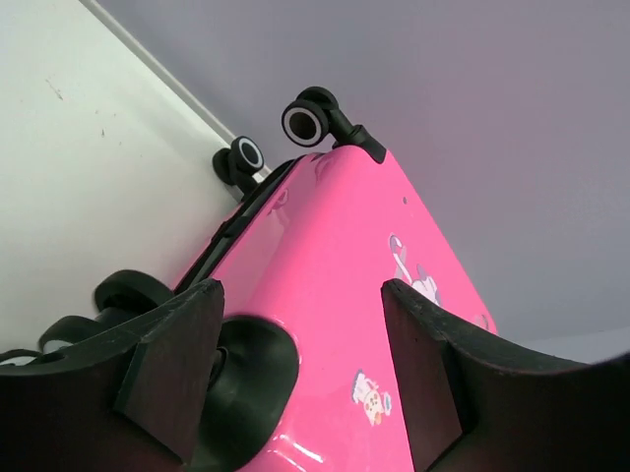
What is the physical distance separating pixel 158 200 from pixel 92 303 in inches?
5.65

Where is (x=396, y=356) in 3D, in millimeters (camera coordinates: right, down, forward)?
(27, 41, 131)

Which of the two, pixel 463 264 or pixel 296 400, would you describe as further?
pixel 463 264

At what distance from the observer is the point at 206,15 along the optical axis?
46.7cm

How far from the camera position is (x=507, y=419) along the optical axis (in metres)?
0.055

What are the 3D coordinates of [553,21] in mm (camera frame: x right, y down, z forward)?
(262, -238, 418)

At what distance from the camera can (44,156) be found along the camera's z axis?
1.169ft

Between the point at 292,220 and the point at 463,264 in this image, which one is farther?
the point at 463,264

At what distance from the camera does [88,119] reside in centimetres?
40.6

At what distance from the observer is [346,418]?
232mm

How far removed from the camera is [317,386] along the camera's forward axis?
221mm

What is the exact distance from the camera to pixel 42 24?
1.314 feet

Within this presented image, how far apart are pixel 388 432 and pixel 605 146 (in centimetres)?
51.2

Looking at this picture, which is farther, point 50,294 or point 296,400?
point 50,294

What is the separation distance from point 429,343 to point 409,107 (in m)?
0.491

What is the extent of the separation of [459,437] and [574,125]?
57.4cm

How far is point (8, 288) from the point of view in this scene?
0.985 ft

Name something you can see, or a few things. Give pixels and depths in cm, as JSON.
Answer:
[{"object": "pink shell", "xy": [345, 296], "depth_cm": 27.5}, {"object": "black wheel", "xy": [134, 291], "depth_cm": 20.2}]
